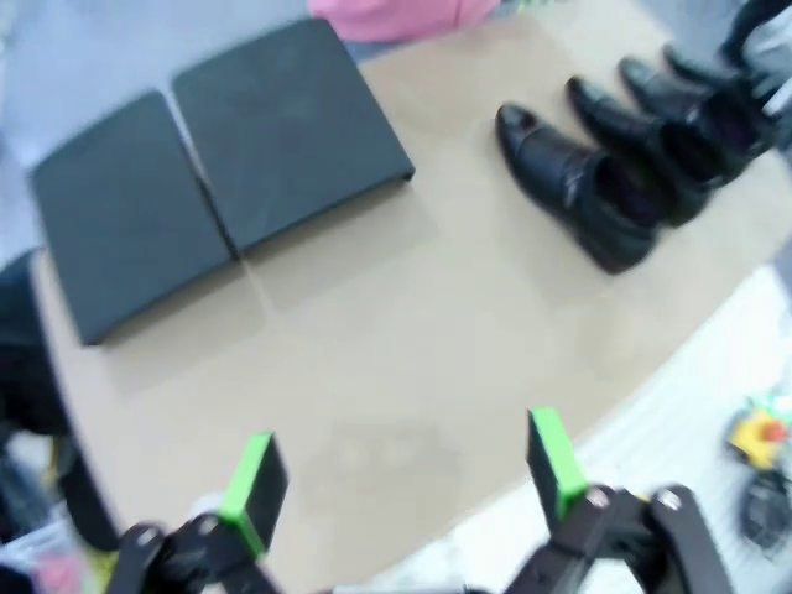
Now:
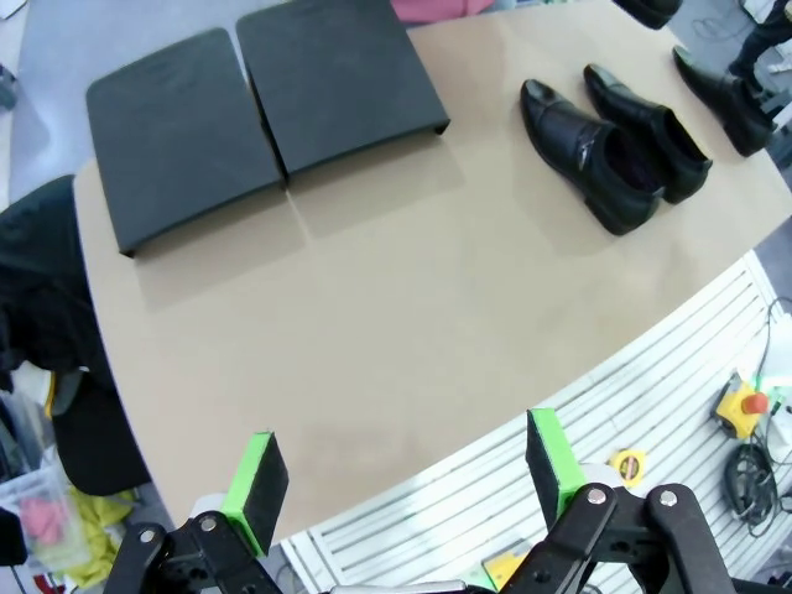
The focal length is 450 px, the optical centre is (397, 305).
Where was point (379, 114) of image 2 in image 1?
[334, 170]
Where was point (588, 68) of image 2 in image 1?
[571, 82]
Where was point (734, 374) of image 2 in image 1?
[746, 398]
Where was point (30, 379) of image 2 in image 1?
[28, 445]
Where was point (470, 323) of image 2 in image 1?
[453, 396]
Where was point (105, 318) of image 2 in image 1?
[78, 410]
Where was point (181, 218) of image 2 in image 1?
[133, 309]
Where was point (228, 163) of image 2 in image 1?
[175, 245]
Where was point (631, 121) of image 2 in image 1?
[624, 141]
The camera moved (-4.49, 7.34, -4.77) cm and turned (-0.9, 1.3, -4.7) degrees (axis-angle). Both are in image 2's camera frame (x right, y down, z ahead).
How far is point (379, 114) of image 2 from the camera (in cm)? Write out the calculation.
Match in image 1: (334, 170)
Lens distortion: too large to triangulate
Depth by eye ~ 51.4 cm
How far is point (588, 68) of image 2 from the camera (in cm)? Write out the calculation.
Match in image 1: (571, 82)
Lens distortion: too large to triangulate
Depth by eye ~ 62.7 cm
